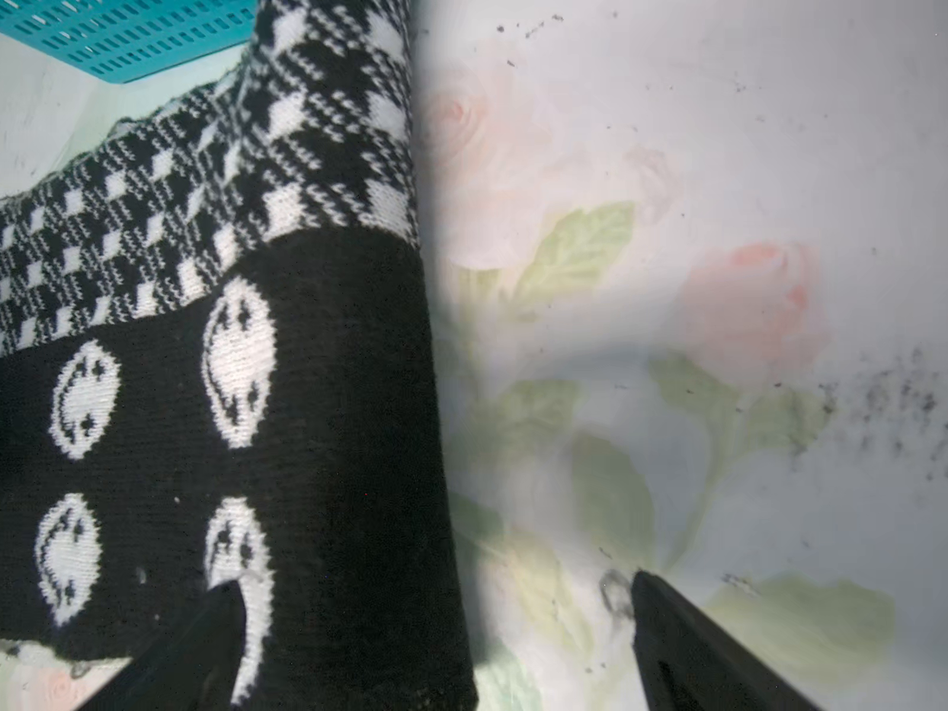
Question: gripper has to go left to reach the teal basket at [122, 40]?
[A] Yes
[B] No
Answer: A

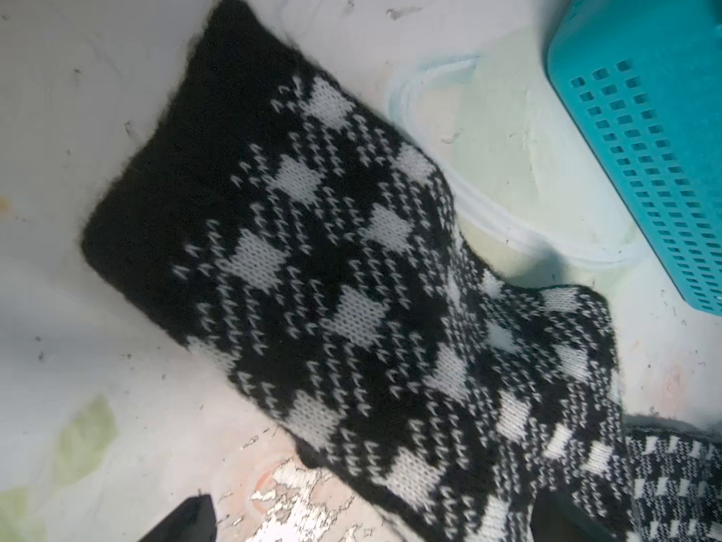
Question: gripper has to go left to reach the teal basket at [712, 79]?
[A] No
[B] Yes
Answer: A

